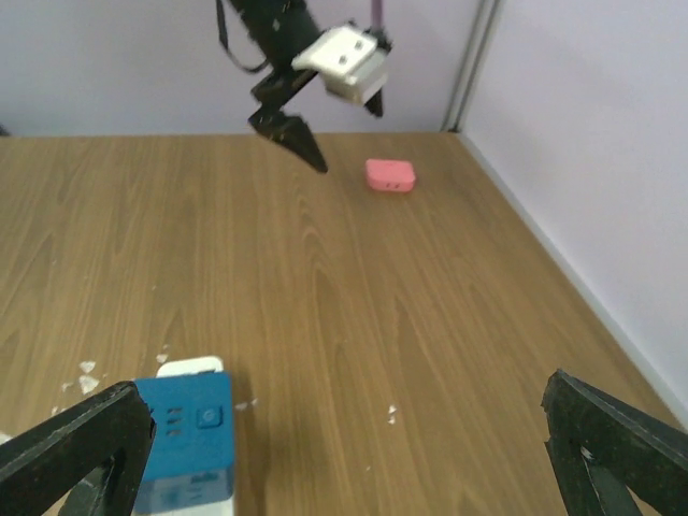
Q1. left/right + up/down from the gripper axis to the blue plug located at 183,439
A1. 9.0 centimetres left; 11.9 centimetres down.

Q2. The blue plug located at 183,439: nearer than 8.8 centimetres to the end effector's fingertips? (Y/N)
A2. N.

